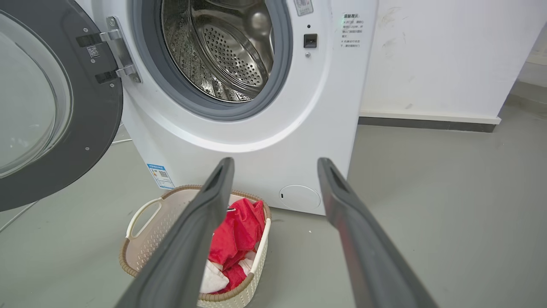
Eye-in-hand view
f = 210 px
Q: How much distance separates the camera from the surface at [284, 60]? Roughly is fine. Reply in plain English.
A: Approximately 16 inches.
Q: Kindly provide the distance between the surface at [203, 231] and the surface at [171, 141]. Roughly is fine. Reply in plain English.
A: Estimated: 22 inches.
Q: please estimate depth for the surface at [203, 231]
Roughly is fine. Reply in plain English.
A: Estimated at 3 inches.
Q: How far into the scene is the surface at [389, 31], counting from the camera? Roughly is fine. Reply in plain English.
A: 32 inches.
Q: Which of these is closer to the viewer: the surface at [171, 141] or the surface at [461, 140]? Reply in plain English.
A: That would be the surface at [171, 141].
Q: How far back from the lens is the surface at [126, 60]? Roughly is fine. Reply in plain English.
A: Approximately 19 inches.
